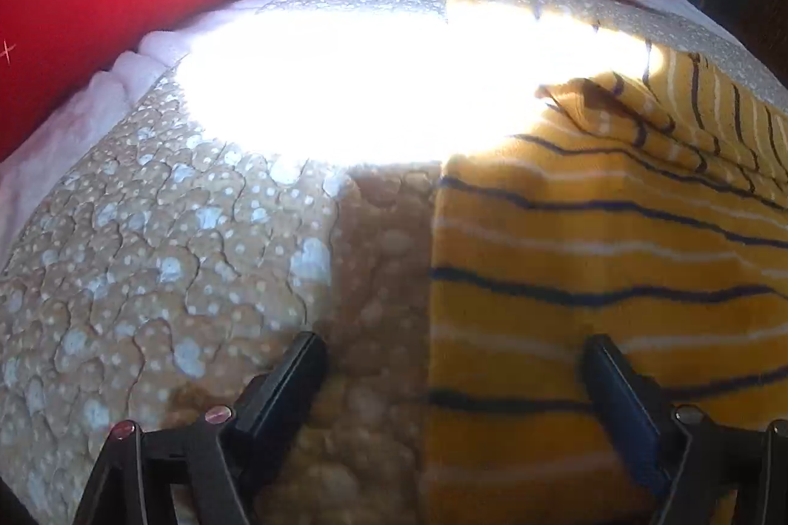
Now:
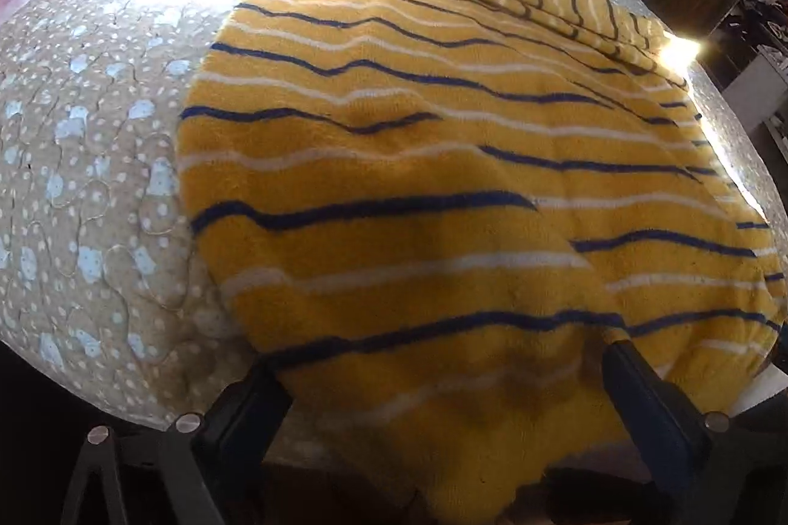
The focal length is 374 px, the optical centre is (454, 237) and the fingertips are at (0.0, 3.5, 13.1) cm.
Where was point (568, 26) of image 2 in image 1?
[784, 195]
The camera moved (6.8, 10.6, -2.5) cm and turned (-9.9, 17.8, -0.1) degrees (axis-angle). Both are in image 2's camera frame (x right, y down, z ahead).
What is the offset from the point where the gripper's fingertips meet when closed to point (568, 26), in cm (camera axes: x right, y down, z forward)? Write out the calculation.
Same point in image 1: (784, 195)
Lens distortion: too large to triangulate
Depth ≈ 25.5 cm
Right of the camera ≈ 9.2 cm
Down from the camera ≈ -16.9 cm
Offset = (right, down, depth) − fingertips = (9.2, -16.9, 25.5) − (0.0, 3.5, 13.1) = (9.2, -20.4, 12.4) cm
Would closing now pinch that exact spot? no
